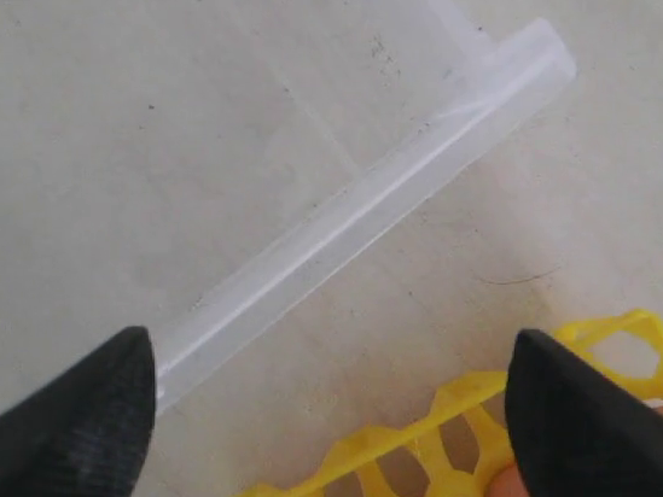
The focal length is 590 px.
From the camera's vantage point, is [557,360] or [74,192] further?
[74,192]

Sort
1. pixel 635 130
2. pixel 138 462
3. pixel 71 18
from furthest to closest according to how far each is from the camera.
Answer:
pixel 635 130 > pixel 71 18 > pixel 138 462

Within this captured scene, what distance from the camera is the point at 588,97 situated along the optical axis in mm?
242

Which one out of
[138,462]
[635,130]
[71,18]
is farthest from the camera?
[635,130]

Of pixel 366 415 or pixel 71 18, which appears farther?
pixel 366 415

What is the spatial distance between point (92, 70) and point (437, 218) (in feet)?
0.466

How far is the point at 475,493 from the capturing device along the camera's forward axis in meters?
0.208

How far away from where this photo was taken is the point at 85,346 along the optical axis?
22.8 cm

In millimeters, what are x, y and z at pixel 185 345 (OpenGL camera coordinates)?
(-56, -37, -233)

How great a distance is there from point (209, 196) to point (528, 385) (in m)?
0.154

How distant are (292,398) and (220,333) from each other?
1.55 inches

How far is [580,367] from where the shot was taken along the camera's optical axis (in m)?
0.101

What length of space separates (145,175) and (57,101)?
0.131ft

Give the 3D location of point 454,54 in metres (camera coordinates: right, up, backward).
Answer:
(0.049, 0.077, -0.232)

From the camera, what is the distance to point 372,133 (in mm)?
232

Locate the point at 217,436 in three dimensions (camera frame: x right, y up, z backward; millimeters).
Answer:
(-44, -73, -240)

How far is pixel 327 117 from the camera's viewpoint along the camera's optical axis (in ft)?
0.750

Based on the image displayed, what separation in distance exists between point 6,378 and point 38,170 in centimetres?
7.7

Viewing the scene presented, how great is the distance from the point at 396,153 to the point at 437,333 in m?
0.076

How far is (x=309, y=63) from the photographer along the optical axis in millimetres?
225

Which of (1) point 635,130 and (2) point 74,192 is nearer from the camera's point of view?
(2) point 74,192

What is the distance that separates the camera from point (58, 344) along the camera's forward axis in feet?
0.742

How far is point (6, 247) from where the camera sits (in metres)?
0.219
